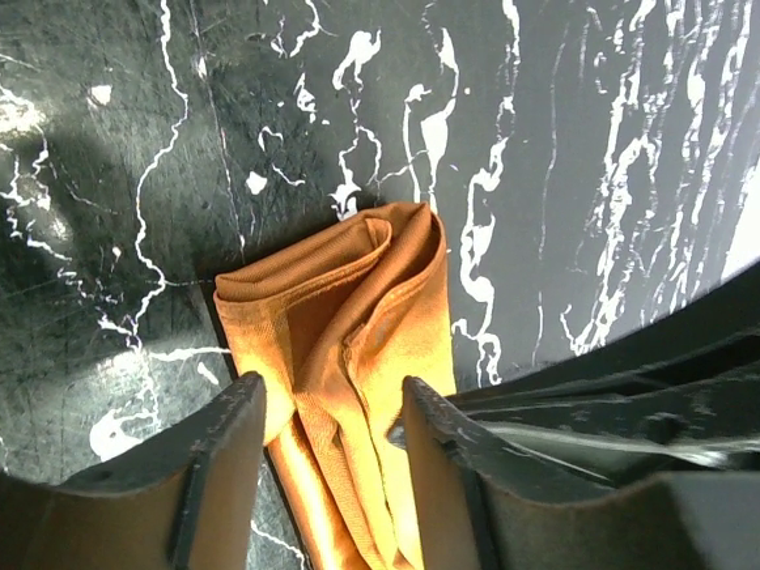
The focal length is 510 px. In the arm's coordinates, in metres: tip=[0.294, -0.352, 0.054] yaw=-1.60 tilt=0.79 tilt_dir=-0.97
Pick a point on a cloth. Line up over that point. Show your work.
Cloth: pixel (336, 317)
Going straight down, the gripper lands at: (313, 368)
Offset right in the image ≈ 0.013 m
Offset up in the image ≈ 0.012 m
Image right, in the arm's axes = (cos(yaw), sin(yaw)) = (cos(-1.60), sin(-1.60)) = (-0.029, -1.000)
Image up, in the arm's axes = (-sin(yaw), cos(yaw)) = (1.000, -0.029)
Move = offset right × image right + offset up × image up = 0.013 × (-0.029, -1.000) + 0.012 × (1.000, -0.029) = (0.012, -0.013) m
New position = tip + move = (0.294, -0.352) + (0.012, -0.013) = (0.306, -0.365) m
Length of the move = √(0.012² + (-0.013)²) = 0.018 m
Lined up to begin with (within 0.02 m)? 0.018 < 0.02, so yes
